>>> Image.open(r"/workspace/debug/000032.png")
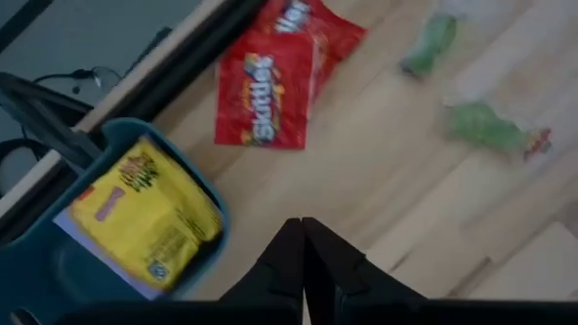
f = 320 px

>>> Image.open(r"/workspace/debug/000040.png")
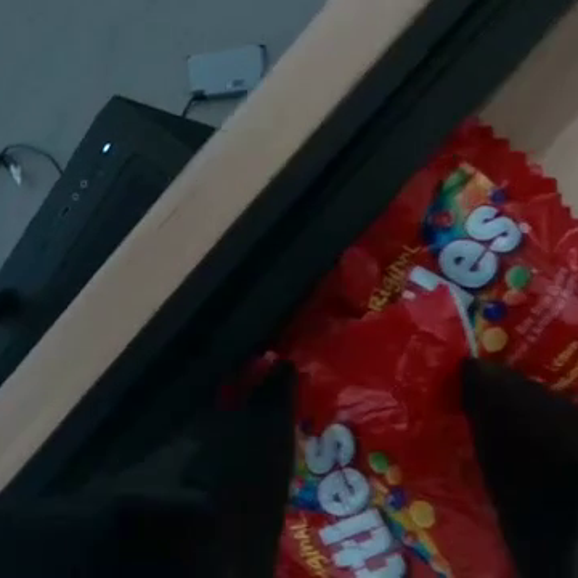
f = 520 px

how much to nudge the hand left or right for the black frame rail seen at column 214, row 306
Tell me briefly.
0.032 metres left, approximately.

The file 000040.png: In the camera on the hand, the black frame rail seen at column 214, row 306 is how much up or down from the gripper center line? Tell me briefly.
0.019 metres up.

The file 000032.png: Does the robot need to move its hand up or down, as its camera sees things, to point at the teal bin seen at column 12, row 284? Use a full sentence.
It has to go down to point at the teal bin seen at column 12, row 284.

